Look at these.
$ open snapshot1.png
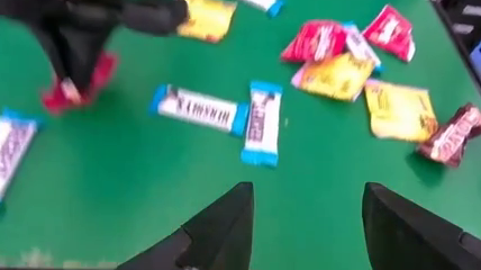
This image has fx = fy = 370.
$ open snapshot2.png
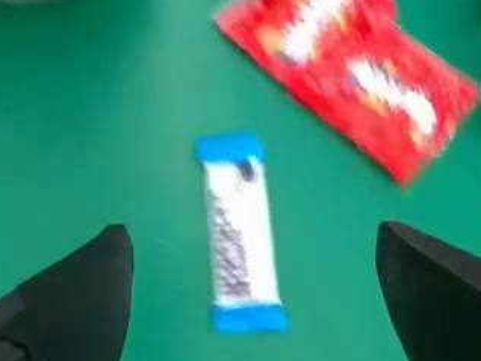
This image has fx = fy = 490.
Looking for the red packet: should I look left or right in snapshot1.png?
right

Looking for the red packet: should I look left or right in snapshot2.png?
right

